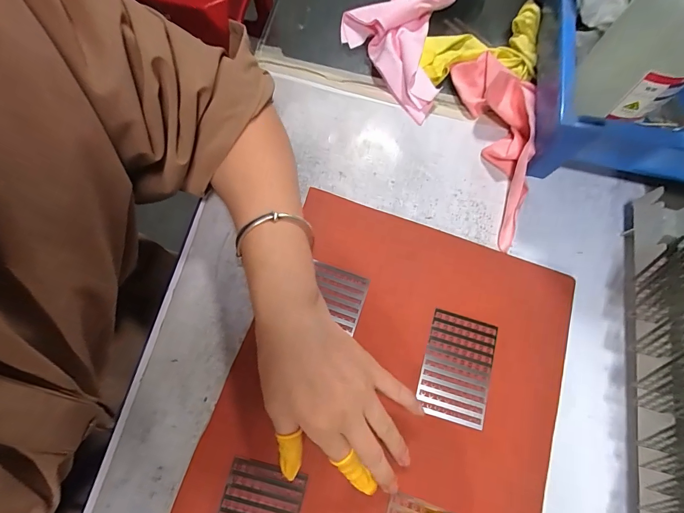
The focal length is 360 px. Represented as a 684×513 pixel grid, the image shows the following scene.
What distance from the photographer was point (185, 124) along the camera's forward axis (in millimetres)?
245

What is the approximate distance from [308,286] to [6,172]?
16.7 cm

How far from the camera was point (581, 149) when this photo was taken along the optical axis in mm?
322

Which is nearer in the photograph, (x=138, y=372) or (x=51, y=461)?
(x=51, y=461)

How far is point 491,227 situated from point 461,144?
0.310 feet

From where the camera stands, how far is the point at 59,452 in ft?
0.628

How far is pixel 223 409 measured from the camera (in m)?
0.287

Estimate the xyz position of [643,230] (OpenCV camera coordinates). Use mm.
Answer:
(277, -24, 335)

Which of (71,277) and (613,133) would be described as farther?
(613,133)

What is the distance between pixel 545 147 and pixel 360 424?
292 millimetres

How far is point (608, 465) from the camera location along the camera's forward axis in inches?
11.71

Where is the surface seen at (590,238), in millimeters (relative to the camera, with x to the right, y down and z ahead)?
(242, -18, 356)

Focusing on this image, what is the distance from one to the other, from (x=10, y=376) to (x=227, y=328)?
0.147m

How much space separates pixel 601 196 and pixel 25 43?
0.455 meters

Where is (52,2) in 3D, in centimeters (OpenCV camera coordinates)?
(-13.4, -11.7, 16.9)

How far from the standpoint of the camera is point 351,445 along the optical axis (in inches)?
9.62

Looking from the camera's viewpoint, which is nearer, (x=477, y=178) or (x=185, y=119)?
(x=185, y=119)

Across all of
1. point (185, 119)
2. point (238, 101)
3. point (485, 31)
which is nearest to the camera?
point (185, 119)

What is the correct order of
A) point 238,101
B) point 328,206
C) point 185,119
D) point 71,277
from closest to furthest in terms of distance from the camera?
point 71,277 < point 185,119 < point 238,101 < point 328,206

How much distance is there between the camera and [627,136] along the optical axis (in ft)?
0.975

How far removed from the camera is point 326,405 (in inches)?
9.11

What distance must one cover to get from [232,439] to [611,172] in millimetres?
441

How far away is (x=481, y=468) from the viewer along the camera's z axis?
285mm
